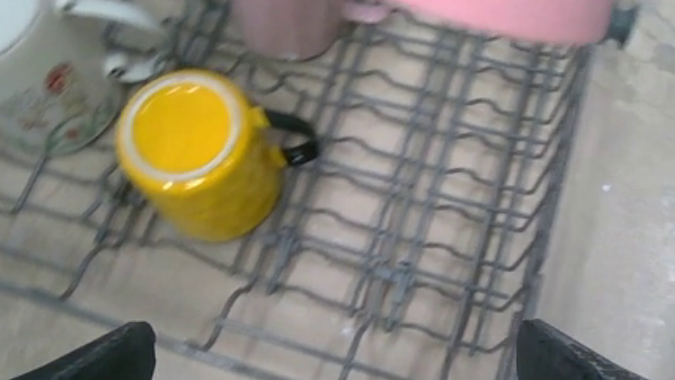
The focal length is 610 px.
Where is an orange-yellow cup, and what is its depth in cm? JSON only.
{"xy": [197, 153], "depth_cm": 35.4}
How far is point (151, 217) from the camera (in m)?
0.437
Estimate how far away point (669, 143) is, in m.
0.449
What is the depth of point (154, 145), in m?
0.356
